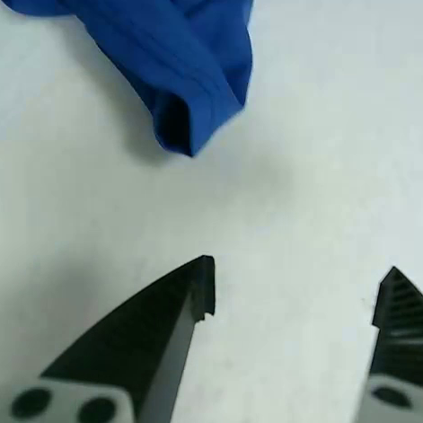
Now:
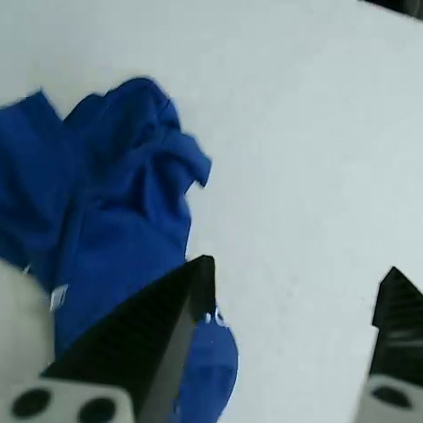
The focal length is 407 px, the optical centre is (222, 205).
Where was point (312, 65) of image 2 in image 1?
out of view
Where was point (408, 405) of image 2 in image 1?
on the gripper
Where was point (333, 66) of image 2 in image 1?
out of view
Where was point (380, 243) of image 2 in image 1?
out of view
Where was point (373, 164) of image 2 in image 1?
out of view
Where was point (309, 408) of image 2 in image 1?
out of view
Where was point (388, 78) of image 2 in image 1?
out of view
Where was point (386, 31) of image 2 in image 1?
out of view
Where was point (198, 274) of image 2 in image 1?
on the gripper
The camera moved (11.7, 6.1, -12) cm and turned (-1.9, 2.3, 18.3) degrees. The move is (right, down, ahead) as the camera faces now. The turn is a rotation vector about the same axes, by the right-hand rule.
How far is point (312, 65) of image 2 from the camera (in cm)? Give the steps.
Match in image 1: out of view, so can't triangulate
Depth ≈ 33.0 cm
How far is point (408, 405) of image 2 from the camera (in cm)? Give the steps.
Match in image 1: it moves with the camera, so can't triangulate
Depth ≈ 7.3 cm
